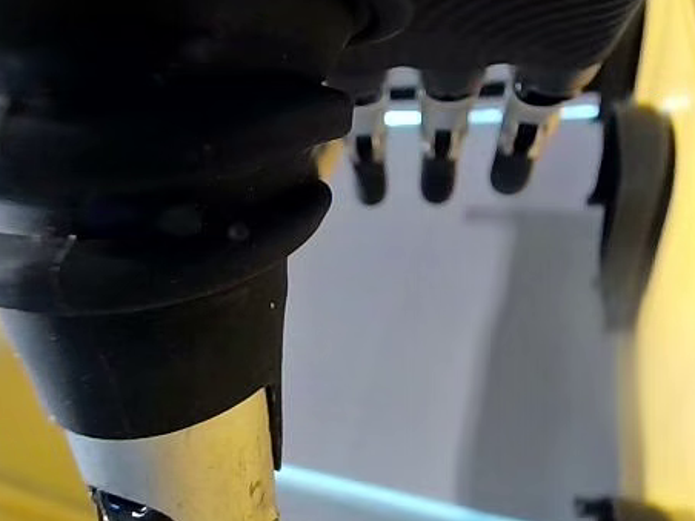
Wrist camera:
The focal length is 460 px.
Q1. What is the distance between the point at (271, 325) and the point at (154, 447), measured point to point?
1) 50 millimetres
2) 99 millimetres
3) 195 millimetres
4) 26 millimetres
A1. 4) 26 millimetres

Q2. What is the distance between the point at (249, 397) and the point at (306, 228), measured point to point?
1) 19 millimetres
2) 30 millimetres
A2. 2) 30 millimetres

Q3. What is the distance between the point at (285, 234) and the point at (157, 375), measured point to point?
1) 39 millimetres
2) 27 millimetres
A3. 2) 27 millimetres

Q4. I want to know how far the point at (469, 57) is from the camera.
1) 48 millimetres
2) 136 millimetres
3) 96 millimetres
4) 68 millimetres
A4. 3) 96 millimetres

Q5. In this picture, how far from the camera is the point at (157, 375)?
1) 31 millimetres
2) 68 millimetres
A5. 2) 68 millimetres

Q6. How far is the point at (285, 234) from me, looking through this camera?
1) 65 millimetres
2) 99 millimetres
A6. 1) 65 millimetres

Q7. How far is the point at (249, 397) from me, looking through this camera?
1) 20 millimetres
2) 40 millimetres
3) 78 millimetres
4) 152 millimetres
A7. 3) 78 millimetres

Q8. Looking at this photo, what's the depth of the point at (271, 325)?
1) 137 millimetres
2) 42 millimetres
3) 76 millimetres
A8. 3) 76 millimetres

